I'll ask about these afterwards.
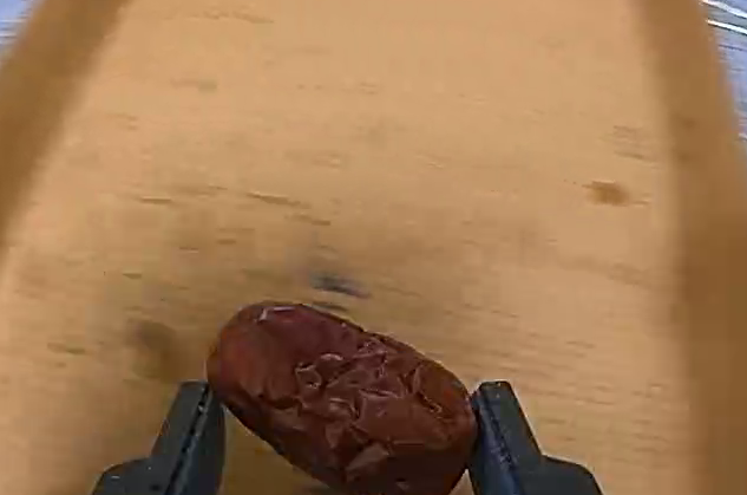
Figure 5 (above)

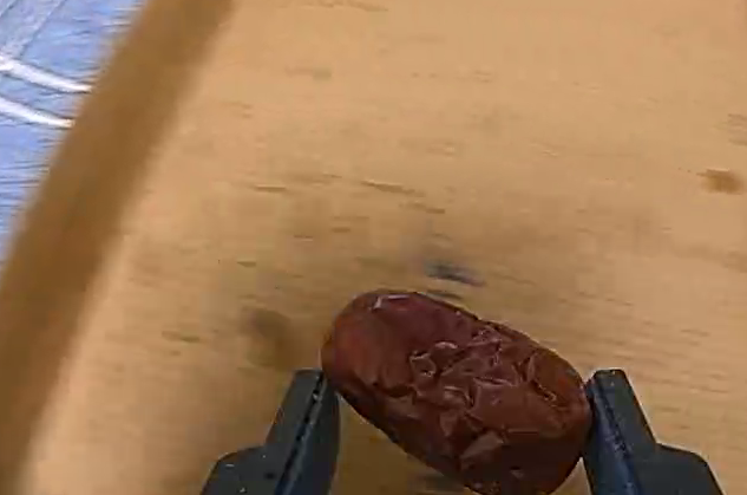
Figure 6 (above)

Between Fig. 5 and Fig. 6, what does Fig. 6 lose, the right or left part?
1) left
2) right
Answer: 2
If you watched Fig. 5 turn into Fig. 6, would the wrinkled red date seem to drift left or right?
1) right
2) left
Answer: 1
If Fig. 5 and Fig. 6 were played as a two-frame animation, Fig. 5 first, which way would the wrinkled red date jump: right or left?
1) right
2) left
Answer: 1
